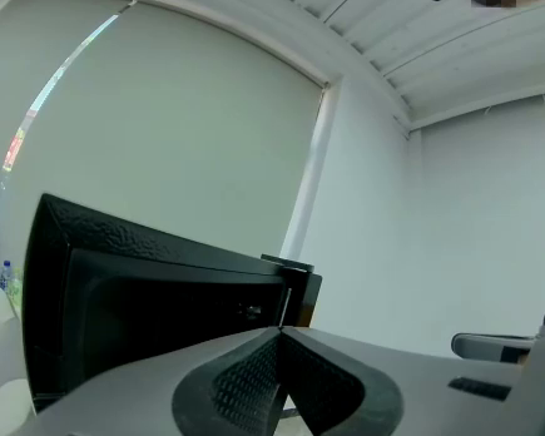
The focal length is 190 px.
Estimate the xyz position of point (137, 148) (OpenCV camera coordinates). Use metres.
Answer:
(-0.696, -0.371, 0.849)

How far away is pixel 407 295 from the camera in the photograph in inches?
47.68

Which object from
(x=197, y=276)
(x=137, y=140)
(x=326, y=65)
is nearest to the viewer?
(x=197, y=276)

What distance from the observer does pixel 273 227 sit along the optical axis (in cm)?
115.7

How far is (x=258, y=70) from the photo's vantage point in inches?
47.39

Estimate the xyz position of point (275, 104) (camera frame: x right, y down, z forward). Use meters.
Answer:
(0.012, -0.793, 1.233)

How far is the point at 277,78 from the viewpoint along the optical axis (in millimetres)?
1267

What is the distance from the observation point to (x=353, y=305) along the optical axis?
1120 mm

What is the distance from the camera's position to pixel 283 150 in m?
1.232

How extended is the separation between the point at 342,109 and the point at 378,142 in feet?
1.379

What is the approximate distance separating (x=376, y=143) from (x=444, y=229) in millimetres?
875

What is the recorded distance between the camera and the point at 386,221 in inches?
52.07

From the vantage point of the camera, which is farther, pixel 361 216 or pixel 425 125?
pixel 425 125

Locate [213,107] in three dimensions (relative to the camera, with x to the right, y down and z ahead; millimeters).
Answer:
(-353, -669, 1044)

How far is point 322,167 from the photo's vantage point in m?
1.104

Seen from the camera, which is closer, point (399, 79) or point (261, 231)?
point (261, 231)

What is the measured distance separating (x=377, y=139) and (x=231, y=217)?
1.305m

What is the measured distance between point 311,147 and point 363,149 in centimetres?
39.2

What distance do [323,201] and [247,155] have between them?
20.68 inches

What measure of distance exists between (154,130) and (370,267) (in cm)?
158.1

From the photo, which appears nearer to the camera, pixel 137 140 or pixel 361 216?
pixel 137 140

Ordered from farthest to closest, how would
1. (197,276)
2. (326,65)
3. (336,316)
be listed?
(326,65), (336,316), (197,276)

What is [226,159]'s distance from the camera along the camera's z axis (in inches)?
41.51
